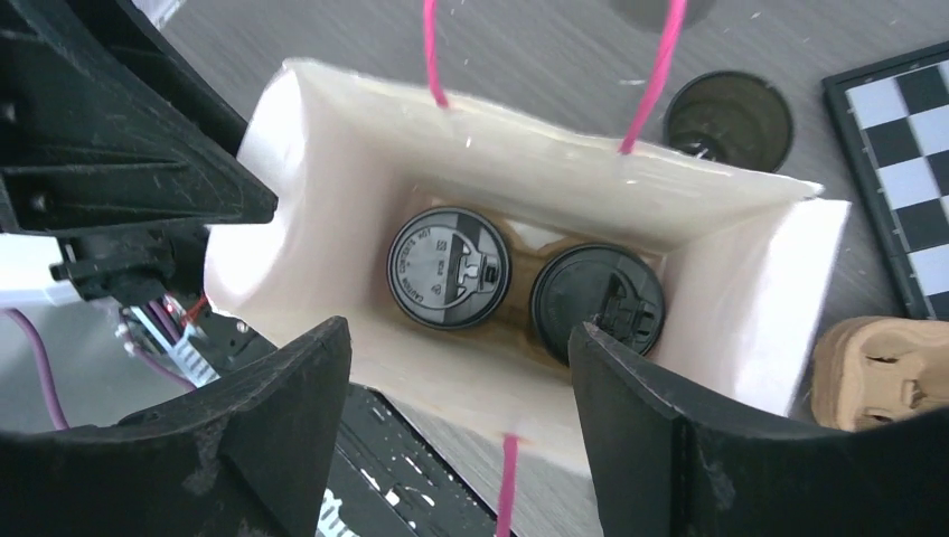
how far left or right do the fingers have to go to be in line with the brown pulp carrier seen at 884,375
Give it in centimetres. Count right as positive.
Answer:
32.4
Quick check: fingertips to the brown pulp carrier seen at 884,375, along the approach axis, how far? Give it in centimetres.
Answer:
9.4
